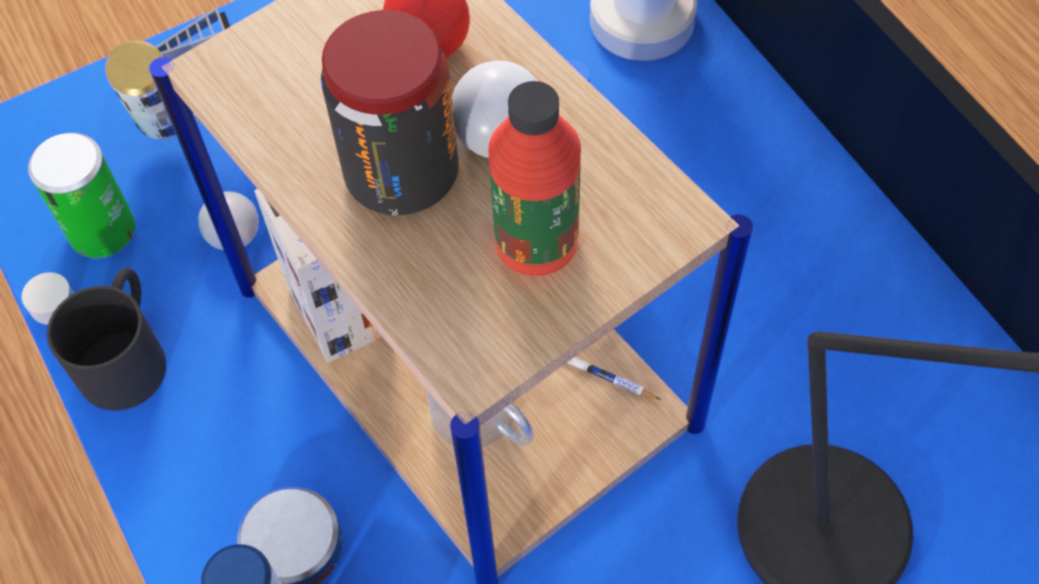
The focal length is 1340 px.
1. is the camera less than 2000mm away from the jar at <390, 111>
yes
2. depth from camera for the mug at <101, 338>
Its depth is about 1252mm.
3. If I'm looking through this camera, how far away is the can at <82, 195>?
Looks like 1209mm.
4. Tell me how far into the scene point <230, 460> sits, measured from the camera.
Around 1194mm.
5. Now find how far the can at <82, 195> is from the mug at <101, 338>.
My estimate is 138mm.
